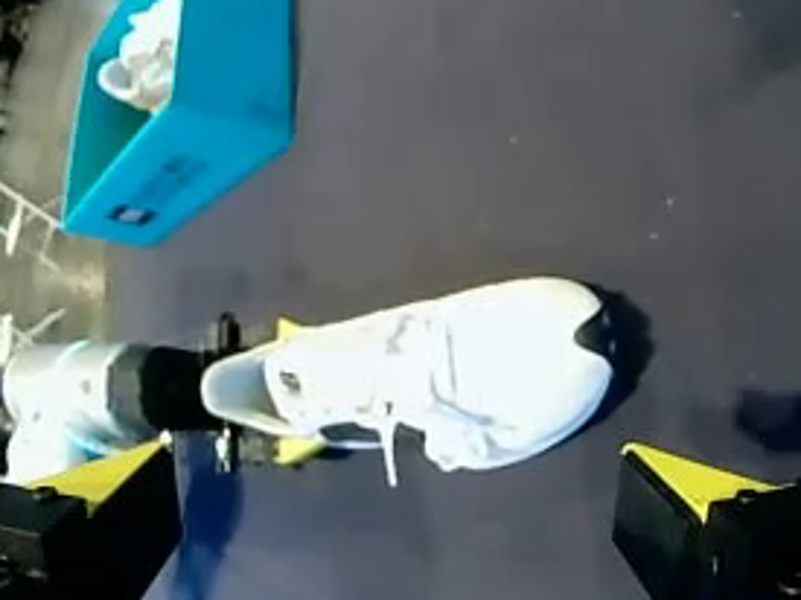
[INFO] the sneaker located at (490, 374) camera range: 30.9 cm
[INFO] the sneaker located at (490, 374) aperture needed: 8.9 cm
